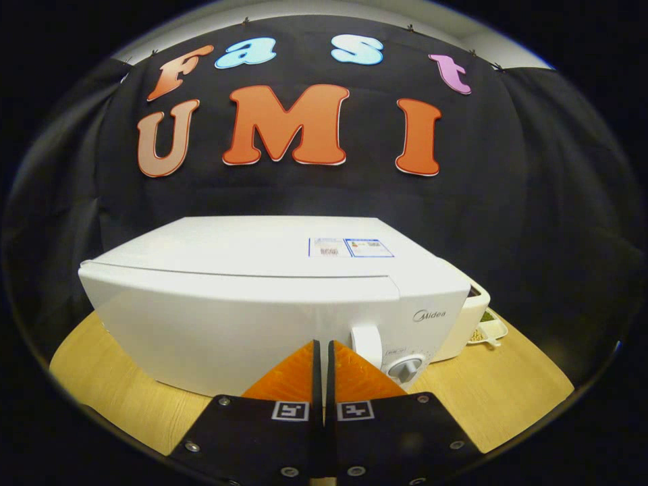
* **Euclidean the round dial located at (406, 369)–the white microwave located at (261, 297) (centimeters):** 16
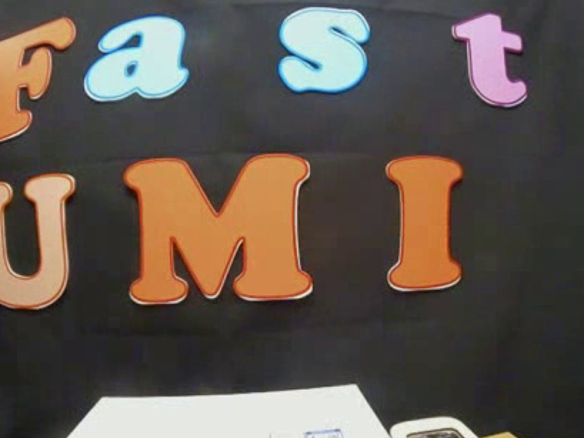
* **Euclidean the surface at (94, 124)–the surface at (491, 355) (centimeters):** 96
